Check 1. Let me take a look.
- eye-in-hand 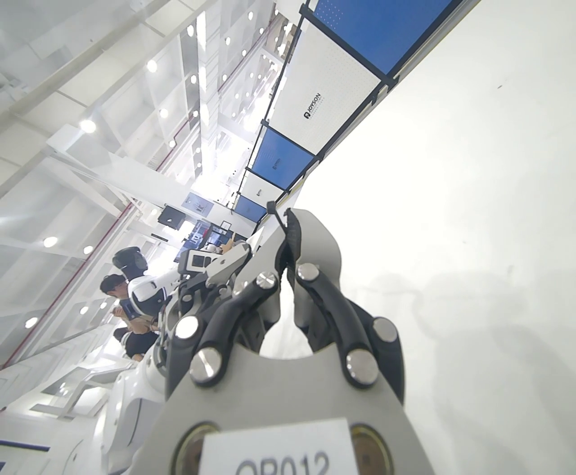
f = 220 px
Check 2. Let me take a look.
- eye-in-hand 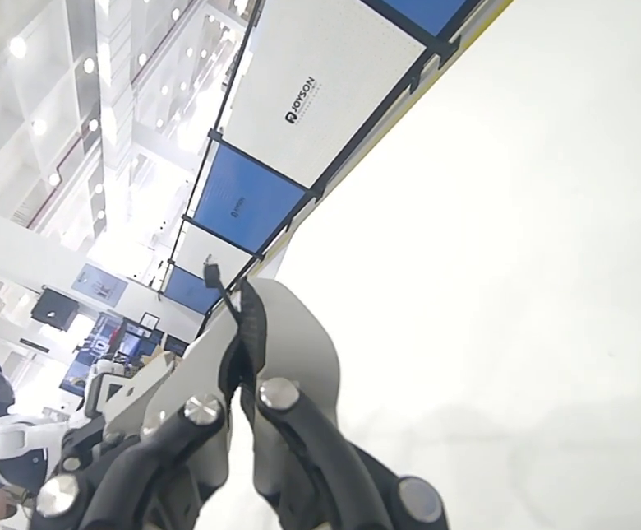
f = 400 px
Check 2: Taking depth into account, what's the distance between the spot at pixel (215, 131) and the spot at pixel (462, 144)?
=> 298.7 cm
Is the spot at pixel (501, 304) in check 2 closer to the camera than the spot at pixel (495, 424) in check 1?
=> no
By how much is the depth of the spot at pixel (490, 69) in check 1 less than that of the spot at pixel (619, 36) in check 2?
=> 5.8 cm
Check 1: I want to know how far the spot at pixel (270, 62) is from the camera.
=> 718.4 cm
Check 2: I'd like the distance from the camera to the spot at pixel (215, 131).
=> 301.2 cm
